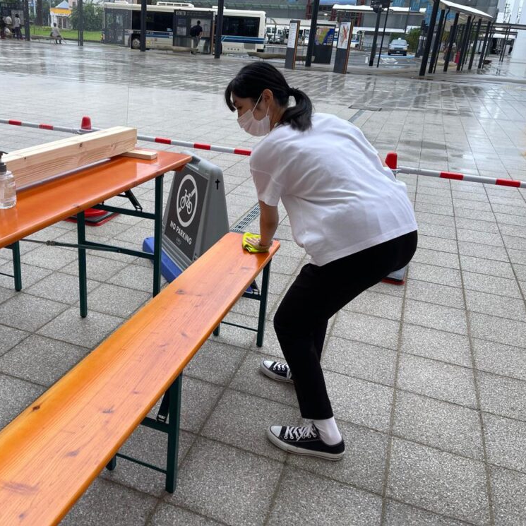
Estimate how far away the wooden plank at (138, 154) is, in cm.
366.0
